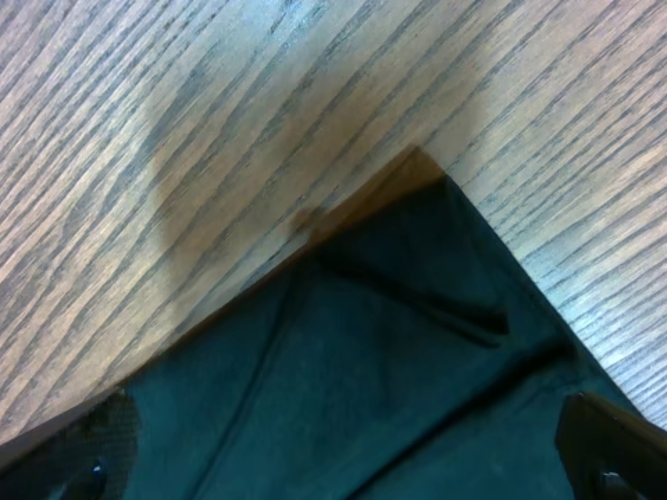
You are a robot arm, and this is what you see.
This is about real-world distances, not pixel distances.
Q1. How far does the spot at (x=641, y=88) sit from the spot at (x=499, y=345)?
A1. About 10.1 cm, straight-line.

Q2. How far into the scene is the spot at (x=499, y=345), counting from the camera?
A2. Depth: 17.1 cm.

Q3. How far is the spot at (x=478, y=282) from me, looking through this camera?
A3. About 16.3 cm.

Q4. I want to know how far the spot at (x=361, y=199) is from the spot at (x=91, y=120).
A4. Straight line: 9.2 cm.

Q5. Determine whether the spot at (x=150, y=467) is positioned farther from the camera than the spot at (x=560, y=243).
A5. Yes.

Q6. Determine the distance from the spot at (x=150, y=467) to the spot at (x=560, y=243).
A6. It's about 18.6 cm.

Q7. depth of the spot at (x=641, y=88)
A7. 14.2 cm.

Q8. distance camera the spot at (x=361, y=199)
A8. Close to 15.6 cm.

